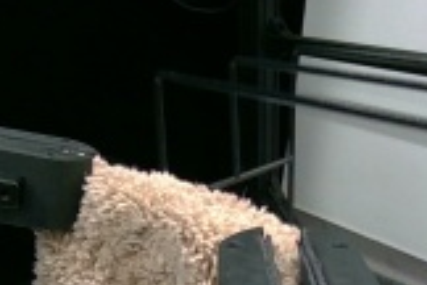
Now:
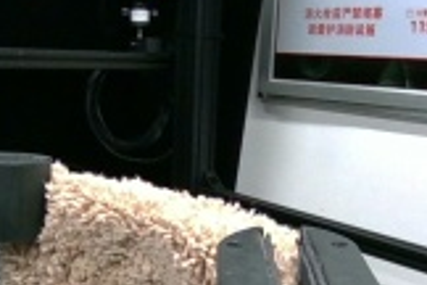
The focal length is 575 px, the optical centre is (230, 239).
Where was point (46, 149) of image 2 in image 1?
[114, 1]
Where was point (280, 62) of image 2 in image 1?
out of view
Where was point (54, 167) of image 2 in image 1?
moved
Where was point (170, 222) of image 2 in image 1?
moved
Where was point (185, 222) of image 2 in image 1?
moved
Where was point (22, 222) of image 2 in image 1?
moved
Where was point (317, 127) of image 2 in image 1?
out of view
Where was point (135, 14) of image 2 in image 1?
out of view
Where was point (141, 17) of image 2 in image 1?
out of view
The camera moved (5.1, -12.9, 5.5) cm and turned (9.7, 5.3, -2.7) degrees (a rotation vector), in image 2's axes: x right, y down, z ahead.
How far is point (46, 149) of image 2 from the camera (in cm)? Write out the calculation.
Same point in image 1: (114, 1)
Lens distortion: small
Without the rotation = (114, 1) rotated by (-9.7, -5.3, 2.7) degrees = (74, 99)
Parallax in y = 99 - 149 = -50 px
Pixels from centre = 99 - 239 = -140 px
Depth = (focal length × move down - pixels from centre × move ahead) / parallax = (575 × (-12.9) - (-140) × 5.5) / (-50) = (-7417.5 - (-770)) / (-50) = -6647.5 / (-50) = 132.9 cm
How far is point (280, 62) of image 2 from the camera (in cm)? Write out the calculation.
Same point in image 1: out of view, so can't triangulate
Depth ≈ 152.5 cm
